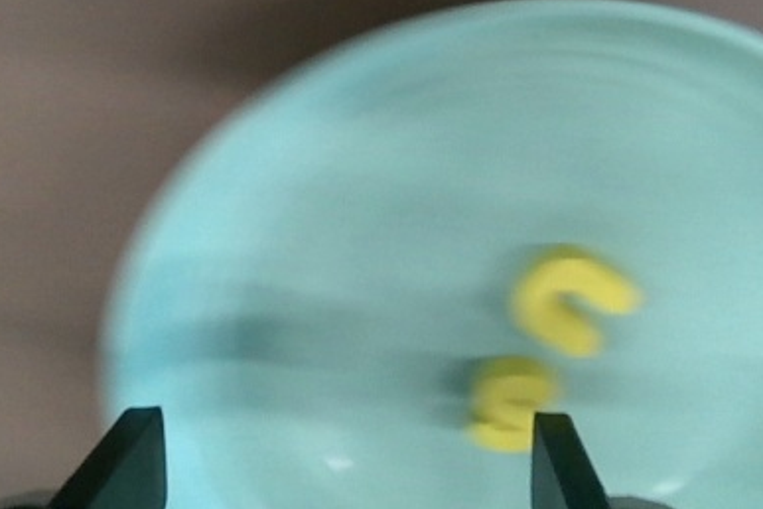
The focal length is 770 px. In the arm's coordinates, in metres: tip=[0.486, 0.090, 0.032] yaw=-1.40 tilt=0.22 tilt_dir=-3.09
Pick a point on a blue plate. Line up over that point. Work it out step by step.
Blue plate: pixel (318, 275)
Spot straight below the gripper: (365, 352)
Error right in the image ≈ -0.010 m
Error up in the image ≈ 0.022 m
Image right, in the arm's axes = (cos(yaw), sin(yaw)) = (cos(-1.40), sin(-1.40)) = (0.170, -0.985)
Image up, in the arm's axes = (-sin(yaw), cos(yaw)) = (0.985, 0.170)
Move = error right * image right + error up * image up = -0.010 * (0.170, -0.985) + 0.022 * (0.985, 0.170) = (0.020, 0.014) m
Target = tip + move = (0.486, 0.090) + (0.020, 0.014) = (0.506, 0.104) m
Distance to move = sqrt(0.020^2 + 0.014^2) = 0.024 m
Lined up before moving (within 0.02 m)? 0.024 >= 0.02, so no
